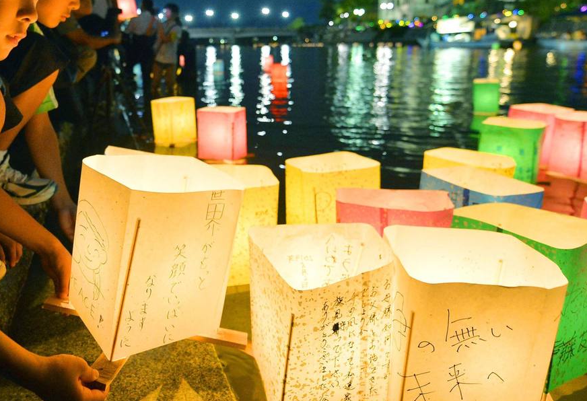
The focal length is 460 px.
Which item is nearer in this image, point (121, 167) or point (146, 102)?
point (121, 167)

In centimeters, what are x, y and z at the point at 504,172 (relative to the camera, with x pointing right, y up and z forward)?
(138, 19, 318)

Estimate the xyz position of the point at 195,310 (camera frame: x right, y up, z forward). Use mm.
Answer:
(-369, -407, 1703)

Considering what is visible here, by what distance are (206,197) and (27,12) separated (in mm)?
733

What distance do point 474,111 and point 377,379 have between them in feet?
23.0

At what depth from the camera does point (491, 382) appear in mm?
1517

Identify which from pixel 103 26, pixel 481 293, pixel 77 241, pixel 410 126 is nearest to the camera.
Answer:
pixel 481 293

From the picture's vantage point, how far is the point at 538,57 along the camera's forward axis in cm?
2366

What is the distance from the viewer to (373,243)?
66.3 inches

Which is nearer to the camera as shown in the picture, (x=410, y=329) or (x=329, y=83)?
(x=410, y=329)

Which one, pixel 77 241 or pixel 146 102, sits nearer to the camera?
pixel 77 241

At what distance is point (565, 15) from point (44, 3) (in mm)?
62249

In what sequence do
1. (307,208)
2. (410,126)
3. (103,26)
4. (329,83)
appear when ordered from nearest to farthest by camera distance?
1. (307,208)
2. (103,26)
3. (410,126)
4. (329,83)

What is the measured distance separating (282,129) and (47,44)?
4.65 m

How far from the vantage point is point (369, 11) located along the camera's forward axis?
256ft

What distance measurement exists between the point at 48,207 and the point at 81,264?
1.50m

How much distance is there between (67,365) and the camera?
42.7 inches

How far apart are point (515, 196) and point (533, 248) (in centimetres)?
87

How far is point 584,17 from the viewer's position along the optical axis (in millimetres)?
48351

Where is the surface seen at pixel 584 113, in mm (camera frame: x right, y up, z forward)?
(2570, 792, 4329)

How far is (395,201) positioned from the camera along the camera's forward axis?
2171mm

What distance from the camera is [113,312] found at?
149 cm

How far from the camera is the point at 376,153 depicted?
5.41 metres
